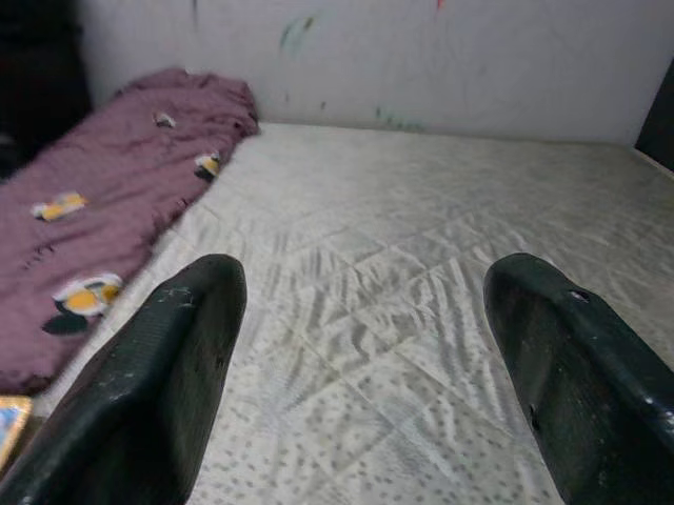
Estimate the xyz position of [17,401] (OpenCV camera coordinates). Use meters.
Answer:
(-0.351, 0.161, 0.463)

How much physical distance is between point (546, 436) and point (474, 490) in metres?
0.43

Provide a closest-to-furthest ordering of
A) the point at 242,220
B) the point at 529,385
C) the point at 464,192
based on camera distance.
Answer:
the point at 529,385 → the point at 242,220 → the point at 464,192

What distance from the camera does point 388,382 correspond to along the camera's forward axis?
21.40 inches

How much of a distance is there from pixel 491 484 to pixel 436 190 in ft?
2.30

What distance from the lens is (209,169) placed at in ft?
3.29

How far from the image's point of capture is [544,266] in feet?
0.28

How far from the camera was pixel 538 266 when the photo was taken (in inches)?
3.39

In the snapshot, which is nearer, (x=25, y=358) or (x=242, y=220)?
(x=25, y=358)

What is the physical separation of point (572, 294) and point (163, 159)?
1.06m

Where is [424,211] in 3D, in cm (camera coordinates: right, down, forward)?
(18.2, -8.9, 92.7)

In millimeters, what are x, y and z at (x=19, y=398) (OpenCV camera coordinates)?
(-352, 159, 467)

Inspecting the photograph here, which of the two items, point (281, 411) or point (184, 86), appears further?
point (184, 86)

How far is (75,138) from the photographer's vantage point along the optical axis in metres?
1.06

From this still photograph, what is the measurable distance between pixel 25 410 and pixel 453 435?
46.9cm

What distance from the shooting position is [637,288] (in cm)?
74.2

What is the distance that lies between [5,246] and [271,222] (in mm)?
451

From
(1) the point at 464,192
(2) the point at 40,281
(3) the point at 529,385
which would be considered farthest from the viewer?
(1) the point at 464,192

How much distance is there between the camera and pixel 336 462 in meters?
0.45

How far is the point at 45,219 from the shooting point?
31.00 inches

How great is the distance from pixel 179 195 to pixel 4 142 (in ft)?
2.00

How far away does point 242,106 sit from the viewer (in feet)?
4.15

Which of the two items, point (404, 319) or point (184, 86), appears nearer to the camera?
point (404, 319)
